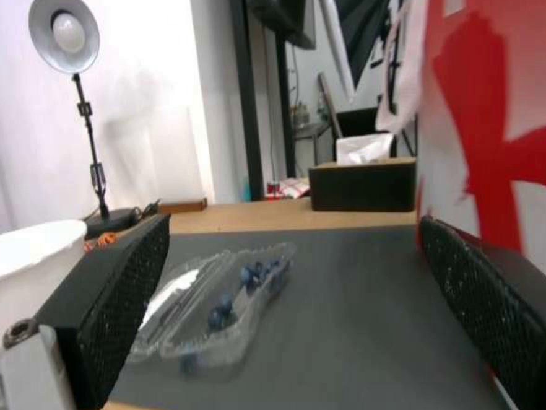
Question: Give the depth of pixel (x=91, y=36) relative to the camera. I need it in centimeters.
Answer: Approx. 65.4 cm

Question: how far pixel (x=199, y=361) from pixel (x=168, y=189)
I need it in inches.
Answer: Approx. 25.6 in

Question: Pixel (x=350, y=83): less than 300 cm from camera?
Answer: Yes

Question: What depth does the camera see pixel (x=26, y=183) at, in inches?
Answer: Approx. 41.9 in

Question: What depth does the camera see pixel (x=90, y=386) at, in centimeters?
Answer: Approx. 6.9 cm

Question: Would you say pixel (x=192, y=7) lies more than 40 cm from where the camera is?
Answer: Yes

